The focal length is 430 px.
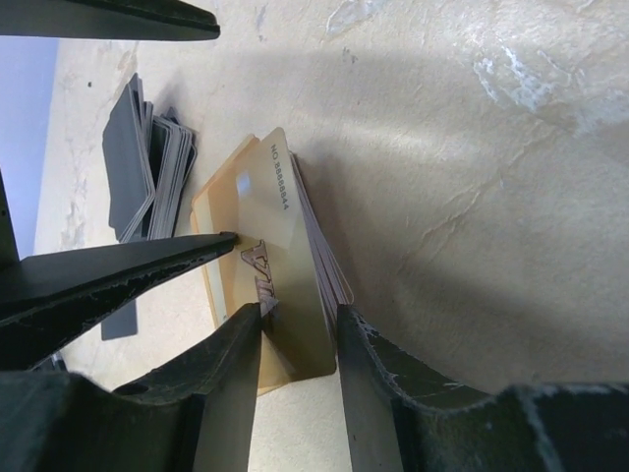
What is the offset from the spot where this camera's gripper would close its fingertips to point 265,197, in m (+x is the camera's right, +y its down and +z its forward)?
(-0.012, -0.042, 0.004)

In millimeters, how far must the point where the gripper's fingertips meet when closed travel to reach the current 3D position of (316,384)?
42

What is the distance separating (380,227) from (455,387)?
0.082 m

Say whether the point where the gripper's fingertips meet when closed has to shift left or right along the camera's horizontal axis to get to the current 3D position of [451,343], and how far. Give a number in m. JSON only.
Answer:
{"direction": "right", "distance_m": 0.048}

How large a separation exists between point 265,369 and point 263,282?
3.0 cm

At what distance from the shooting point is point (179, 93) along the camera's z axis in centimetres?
27.6

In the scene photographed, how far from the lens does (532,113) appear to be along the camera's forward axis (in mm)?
117

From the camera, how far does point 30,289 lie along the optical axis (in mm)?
113

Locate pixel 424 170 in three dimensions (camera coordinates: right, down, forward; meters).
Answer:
(0.036, -0.021, 0.141)

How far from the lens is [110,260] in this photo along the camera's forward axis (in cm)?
13.7

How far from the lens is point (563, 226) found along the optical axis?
110 millimetres

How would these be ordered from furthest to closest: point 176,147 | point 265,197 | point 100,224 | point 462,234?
point 100,224 → point 176,147 → point 265,197 → point 462,234

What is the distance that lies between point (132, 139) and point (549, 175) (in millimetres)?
226

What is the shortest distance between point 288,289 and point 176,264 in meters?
0.038

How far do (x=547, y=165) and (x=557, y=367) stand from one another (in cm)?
5.2

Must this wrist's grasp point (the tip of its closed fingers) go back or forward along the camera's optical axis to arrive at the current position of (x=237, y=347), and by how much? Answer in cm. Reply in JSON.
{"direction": "back", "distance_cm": 4.9}

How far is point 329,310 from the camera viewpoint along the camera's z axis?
0.136 meters

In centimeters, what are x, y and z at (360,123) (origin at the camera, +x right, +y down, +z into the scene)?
(1.7, -4.2, 16.2)

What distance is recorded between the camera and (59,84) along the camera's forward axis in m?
0.535

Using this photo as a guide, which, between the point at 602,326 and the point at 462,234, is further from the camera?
the point at 462,234

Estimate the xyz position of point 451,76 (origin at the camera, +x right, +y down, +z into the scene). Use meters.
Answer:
(0.043, -0.050, 0.135)

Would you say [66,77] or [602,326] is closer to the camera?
[602,326]

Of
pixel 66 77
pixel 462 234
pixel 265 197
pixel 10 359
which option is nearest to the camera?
pixel 10 359

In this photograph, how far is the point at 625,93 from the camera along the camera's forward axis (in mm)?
102

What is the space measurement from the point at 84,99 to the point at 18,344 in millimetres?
419

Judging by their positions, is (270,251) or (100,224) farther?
(100,224)

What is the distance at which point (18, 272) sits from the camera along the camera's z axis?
13.4 cm
